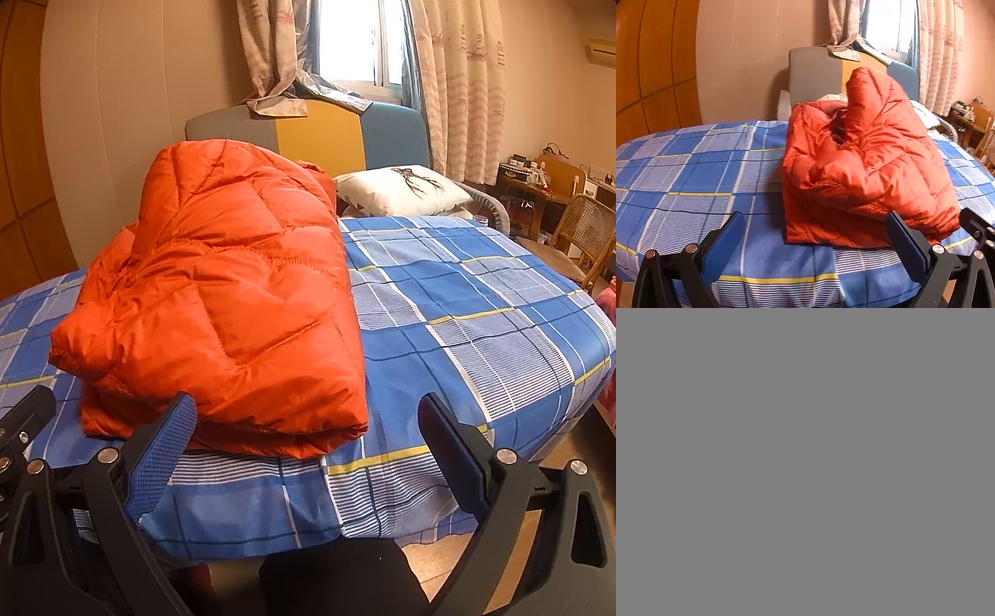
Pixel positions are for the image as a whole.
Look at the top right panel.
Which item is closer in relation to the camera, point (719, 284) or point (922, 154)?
point (719, 284)

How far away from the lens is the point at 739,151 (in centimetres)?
39.7

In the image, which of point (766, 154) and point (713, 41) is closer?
point (766, 154)

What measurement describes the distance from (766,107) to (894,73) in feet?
3.807

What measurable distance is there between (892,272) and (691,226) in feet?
0.985

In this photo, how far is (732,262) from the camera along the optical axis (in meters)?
0.170

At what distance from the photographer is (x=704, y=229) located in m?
0.205

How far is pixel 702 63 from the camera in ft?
4.002

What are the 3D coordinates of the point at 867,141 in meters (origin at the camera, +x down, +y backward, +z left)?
(-0.018, -0.224, -0.085)

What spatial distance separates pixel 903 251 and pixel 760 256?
17.6cm

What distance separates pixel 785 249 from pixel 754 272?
52mm

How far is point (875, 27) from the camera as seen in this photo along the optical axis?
1.195 meters

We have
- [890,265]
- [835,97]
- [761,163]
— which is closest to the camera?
[890,265]

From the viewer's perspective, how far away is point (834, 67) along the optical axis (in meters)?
1.092

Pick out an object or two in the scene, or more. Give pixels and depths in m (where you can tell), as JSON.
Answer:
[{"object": "orange quilted puffer jacket", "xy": [857, 158], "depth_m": 0.190}, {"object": "blue plaid bed sheet", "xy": [676, 174], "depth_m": 0.308}, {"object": "wooden wardrobe", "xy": [634, 77]}]

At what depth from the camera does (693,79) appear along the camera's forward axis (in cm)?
122.0

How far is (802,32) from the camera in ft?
3.851

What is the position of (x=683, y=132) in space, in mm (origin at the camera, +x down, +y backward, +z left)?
(-88, -504, 449)
